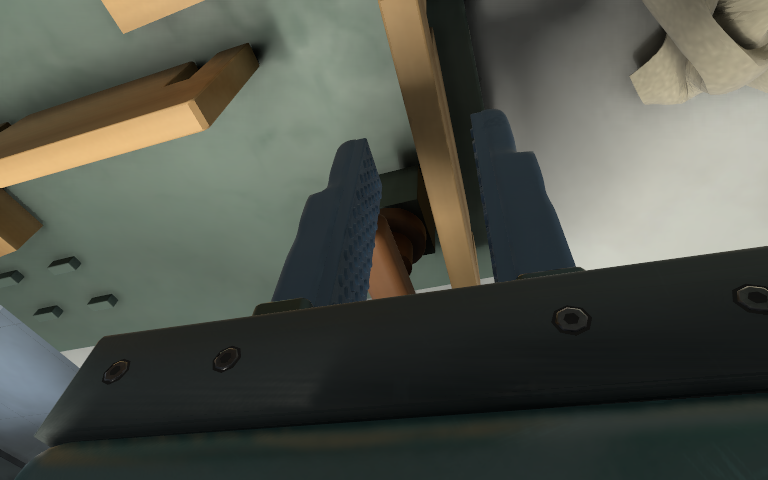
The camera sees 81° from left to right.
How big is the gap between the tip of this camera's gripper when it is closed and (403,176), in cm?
9.8

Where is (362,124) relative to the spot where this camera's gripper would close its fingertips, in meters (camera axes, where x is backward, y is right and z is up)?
(-0.089, -0.025, 0.032)

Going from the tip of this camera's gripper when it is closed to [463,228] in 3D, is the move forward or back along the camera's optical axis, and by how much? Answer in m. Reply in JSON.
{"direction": "forward", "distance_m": 0.041}

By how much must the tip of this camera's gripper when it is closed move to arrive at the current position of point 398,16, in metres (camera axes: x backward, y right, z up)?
(0.010, -0.009, 0.040)

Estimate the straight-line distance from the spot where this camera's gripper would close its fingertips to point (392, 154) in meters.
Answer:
0.101

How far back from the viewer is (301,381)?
62 millimetres

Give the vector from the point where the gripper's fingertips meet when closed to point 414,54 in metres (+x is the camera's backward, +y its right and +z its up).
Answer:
(0.003, -0.003, 0.031)

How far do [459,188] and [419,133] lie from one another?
44 mm

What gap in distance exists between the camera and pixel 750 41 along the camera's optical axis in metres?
0.170

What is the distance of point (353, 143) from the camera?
5.68 inches

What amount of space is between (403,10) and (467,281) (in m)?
0.120

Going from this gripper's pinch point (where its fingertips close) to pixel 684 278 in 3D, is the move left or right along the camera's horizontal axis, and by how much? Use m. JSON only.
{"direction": "right", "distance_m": 0.026}

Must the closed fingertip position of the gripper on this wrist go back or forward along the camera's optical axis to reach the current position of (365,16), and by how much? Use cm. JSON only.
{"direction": "forward", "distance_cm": 5.5}

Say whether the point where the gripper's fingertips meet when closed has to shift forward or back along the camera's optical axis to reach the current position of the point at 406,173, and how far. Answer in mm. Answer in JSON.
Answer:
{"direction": "forward", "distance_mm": 99}

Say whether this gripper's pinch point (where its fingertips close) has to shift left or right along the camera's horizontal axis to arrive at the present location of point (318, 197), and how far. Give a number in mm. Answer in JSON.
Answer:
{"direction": "left", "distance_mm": 31}

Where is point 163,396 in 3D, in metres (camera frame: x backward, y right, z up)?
(-0.067, -0.033, -0.023)

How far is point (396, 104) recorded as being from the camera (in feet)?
0.755

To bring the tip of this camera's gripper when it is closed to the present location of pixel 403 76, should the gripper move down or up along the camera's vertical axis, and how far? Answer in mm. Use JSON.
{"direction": "up", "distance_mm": 26}

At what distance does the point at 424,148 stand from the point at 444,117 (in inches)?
0.67

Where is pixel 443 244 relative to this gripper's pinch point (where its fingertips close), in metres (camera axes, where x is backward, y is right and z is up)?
(-0.047, 0.013, -0.031)
